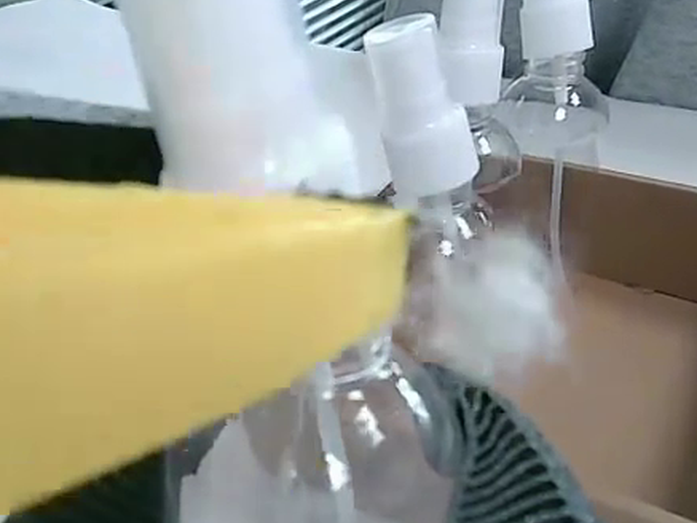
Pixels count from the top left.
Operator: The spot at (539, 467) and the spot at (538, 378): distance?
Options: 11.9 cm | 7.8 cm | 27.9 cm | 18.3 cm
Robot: 18.3 cm
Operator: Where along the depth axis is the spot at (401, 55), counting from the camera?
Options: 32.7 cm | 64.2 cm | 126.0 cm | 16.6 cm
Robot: 16.6 cm
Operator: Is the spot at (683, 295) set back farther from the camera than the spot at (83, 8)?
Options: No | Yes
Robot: No
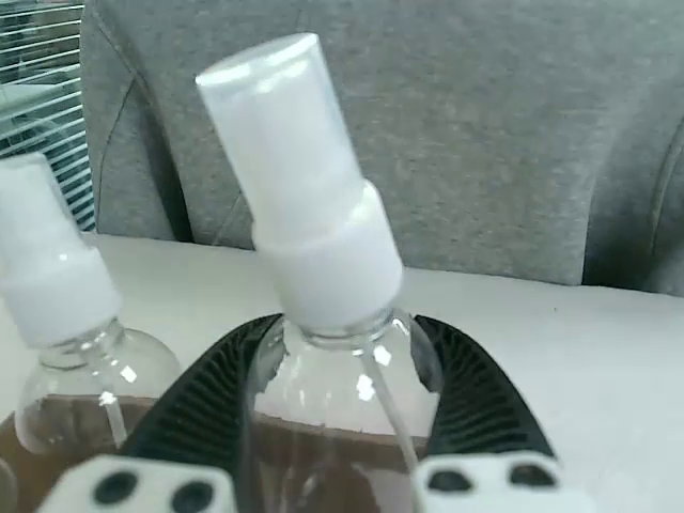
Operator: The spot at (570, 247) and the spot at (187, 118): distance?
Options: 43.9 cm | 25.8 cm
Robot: 25.8 cm
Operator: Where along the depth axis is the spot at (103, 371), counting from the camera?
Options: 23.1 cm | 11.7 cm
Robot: 11.7 cm
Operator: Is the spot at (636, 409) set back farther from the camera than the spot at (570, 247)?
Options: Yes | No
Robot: No
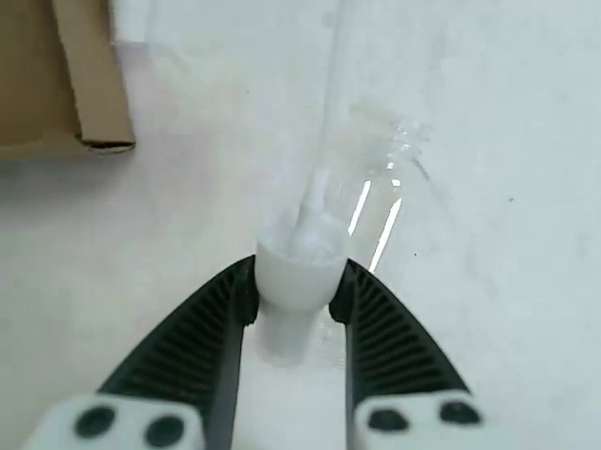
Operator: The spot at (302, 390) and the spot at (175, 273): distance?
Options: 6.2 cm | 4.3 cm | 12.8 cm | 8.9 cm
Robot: 8.9 cm
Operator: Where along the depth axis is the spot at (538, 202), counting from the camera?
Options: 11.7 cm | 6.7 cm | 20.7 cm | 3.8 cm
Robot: 20.7 cm
